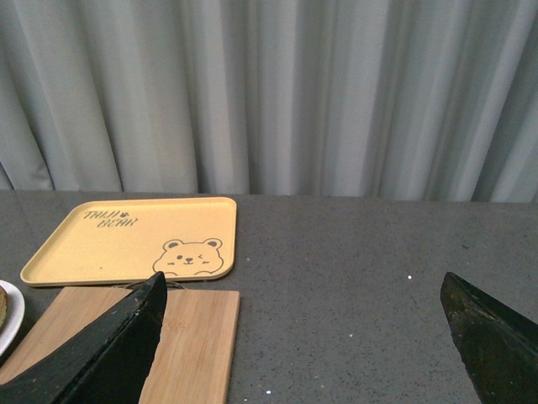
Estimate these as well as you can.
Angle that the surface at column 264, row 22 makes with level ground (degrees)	81°
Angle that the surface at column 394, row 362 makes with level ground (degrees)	0°
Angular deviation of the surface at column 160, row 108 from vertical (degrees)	3°
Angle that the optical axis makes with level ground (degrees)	29°
